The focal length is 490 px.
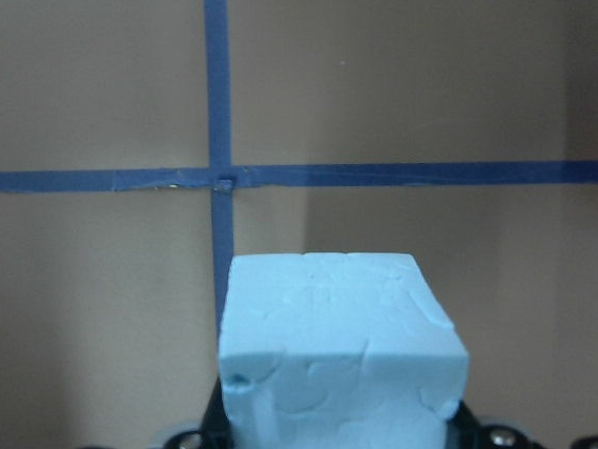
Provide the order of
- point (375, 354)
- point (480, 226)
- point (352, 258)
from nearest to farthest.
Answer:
1. point (375, 354)
2. point (352, 258)
3. point (480, 226)

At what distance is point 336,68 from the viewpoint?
21.1 cm

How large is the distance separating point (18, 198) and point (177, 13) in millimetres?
113

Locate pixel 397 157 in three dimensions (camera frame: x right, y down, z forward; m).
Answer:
(0.044, -0.030, 0.217)

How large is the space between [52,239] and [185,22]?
4.65 inches

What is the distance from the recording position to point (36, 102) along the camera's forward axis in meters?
0.220

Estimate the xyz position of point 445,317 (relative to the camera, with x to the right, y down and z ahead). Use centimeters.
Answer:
(3.8, 2.4, 12.8)

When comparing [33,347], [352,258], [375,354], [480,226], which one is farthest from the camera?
[33,347]

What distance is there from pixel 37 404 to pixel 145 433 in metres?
0.057

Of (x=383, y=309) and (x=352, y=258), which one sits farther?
(x=352, y=258)

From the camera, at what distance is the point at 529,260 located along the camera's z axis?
8.74 inches

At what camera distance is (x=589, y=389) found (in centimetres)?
23.1

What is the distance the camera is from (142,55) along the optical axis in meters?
0.214

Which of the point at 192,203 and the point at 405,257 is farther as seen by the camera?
the point at 192,203

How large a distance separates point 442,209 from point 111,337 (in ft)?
0.550

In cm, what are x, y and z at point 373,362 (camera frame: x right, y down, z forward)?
(1.7, 3.2, 11.5)

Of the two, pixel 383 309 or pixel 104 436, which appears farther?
pixel 104 436

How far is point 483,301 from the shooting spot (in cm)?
22.6

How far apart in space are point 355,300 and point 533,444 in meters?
0.052

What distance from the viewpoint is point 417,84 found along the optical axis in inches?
8.31

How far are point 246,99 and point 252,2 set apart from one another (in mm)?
41

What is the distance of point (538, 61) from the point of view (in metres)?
0.207

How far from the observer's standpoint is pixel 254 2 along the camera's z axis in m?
0.208
